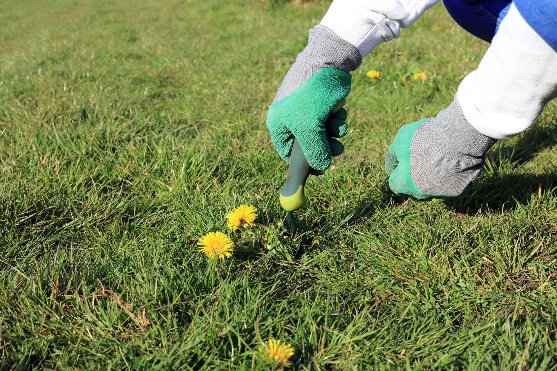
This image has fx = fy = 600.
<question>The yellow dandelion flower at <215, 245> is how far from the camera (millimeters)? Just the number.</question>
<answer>728</answer>
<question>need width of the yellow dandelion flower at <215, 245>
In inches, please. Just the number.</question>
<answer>1.8</answer>
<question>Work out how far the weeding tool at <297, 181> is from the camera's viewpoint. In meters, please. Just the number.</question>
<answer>0.716</answer>
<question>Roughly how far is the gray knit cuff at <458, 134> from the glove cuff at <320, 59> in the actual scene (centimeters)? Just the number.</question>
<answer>17.1</answer>
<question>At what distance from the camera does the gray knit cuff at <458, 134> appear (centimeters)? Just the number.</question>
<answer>65.2</answer>
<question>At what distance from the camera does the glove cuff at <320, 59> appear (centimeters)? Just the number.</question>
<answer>66.3</answer>
